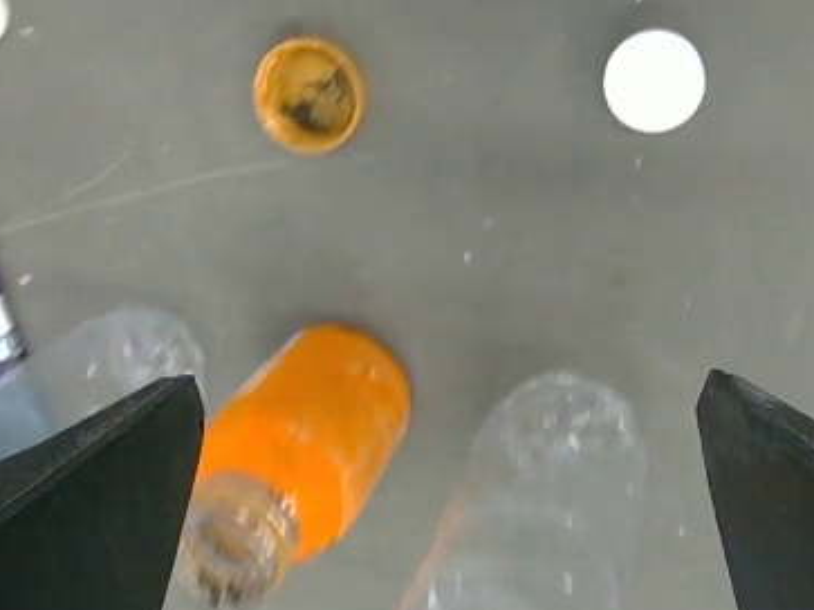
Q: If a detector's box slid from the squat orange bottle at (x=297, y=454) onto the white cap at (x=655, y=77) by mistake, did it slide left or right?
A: right
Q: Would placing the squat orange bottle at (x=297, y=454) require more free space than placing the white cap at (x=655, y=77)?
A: yes
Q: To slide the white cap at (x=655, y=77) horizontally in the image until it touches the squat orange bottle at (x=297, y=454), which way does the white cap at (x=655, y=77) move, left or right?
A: left
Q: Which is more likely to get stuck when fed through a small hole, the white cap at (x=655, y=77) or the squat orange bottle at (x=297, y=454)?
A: the squat orange bottle
